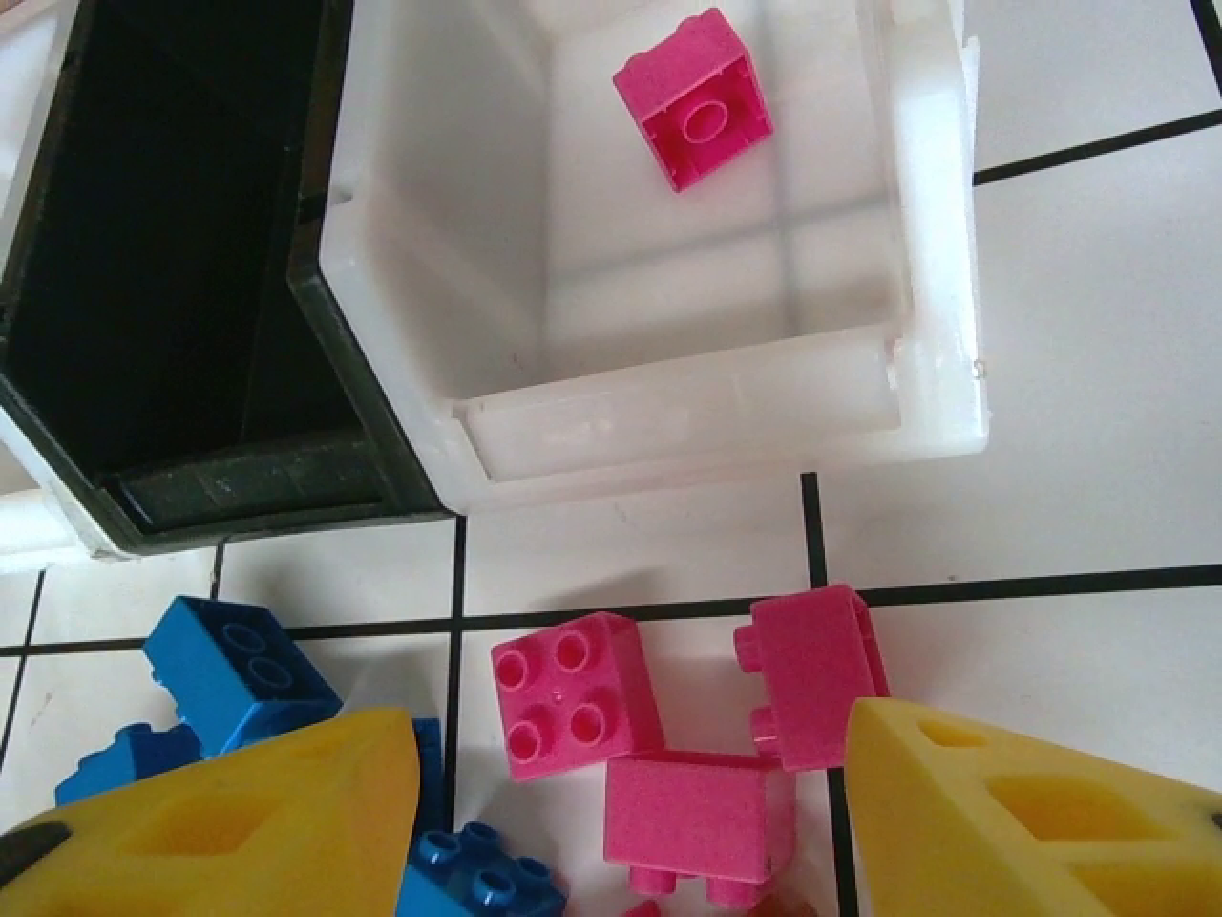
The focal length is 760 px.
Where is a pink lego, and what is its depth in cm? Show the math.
Pixel: (694, 96)
Endpoints: (665, 40), (731, 157)
Size in the image = √((731 - 665)² + (157 - 40)²) = 134 px
Actual size ≈ 3.5 cm
Depth = focal length · actual size / size in the image = 760 · 3.5 / 134 = 19.9 cm
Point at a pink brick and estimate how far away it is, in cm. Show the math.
Pixel: (812, 644)
Endpoints: (796, 594), (831, 766)
Size in the image = √((831 - 796)² + (766 - 594)²) = 176 px
Actual size ≈ 3.1 cm
Depth = focal length · actual size / size in the image = 760 · 3.1 / 176 = 13.4 cm
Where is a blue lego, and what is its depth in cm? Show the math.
Pixel: (243, 686)
Endpoints: (177, 710), (284, 636)
Size in the image = √((284 - 177)² + (710 - 636)²) = 130 px
Actual size ≈ 3.5 cm
Depth = focal length · actual size / size in the image = 760 · 3.5 / 130 = 20.5 cm
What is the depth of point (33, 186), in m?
0.218
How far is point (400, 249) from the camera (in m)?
0.162
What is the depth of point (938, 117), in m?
0.112
